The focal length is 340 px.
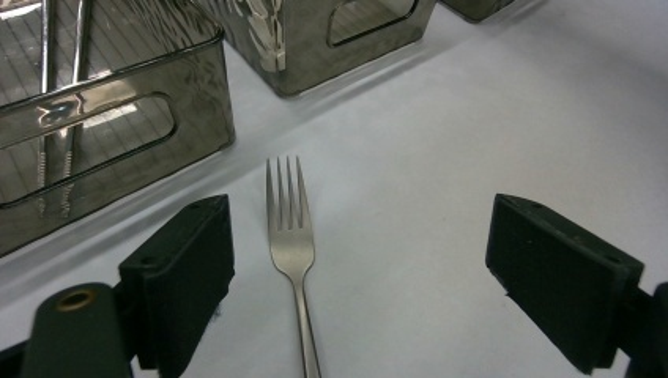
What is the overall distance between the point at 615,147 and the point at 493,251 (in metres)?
0.242

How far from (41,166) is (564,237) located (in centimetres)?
24.3

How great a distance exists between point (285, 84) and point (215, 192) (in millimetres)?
89

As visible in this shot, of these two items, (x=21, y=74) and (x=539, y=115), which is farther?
(x=539, y=115)

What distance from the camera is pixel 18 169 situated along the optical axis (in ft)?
0.616

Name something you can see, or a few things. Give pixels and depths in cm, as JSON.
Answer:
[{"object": "silver fork", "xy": [292, 237], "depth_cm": 18.9}]

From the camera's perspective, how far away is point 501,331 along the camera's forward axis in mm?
177

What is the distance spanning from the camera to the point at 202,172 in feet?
0.668

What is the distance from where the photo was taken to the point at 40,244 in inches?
6.64

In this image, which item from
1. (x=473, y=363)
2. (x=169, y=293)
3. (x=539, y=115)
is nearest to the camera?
(x=169, y=293)

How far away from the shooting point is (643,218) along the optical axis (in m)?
0.226

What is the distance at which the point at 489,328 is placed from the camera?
0.177 metres

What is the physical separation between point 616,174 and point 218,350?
28.5 cm

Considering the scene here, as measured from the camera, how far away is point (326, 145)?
0.741 ft

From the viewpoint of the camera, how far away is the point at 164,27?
22.2 centimetres

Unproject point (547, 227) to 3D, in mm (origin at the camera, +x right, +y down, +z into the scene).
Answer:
(48, 9, 77)

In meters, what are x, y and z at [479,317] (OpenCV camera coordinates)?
(0.077, 0.067, 0.179)

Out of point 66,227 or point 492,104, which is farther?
point 492,104
